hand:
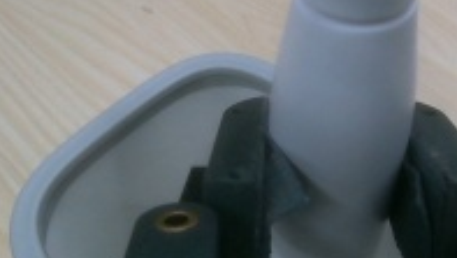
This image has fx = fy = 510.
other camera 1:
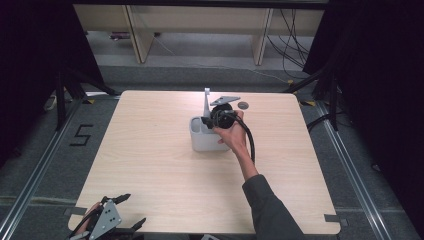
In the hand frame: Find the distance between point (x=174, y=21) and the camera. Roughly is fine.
12 inches
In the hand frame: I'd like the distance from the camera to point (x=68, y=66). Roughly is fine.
12 inches
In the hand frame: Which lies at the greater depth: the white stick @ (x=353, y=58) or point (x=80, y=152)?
Point (x=80, y=152)
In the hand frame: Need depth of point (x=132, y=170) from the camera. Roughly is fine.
6 inches
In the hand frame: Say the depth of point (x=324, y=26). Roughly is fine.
3 inches
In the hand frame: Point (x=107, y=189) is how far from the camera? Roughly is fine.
5 inches
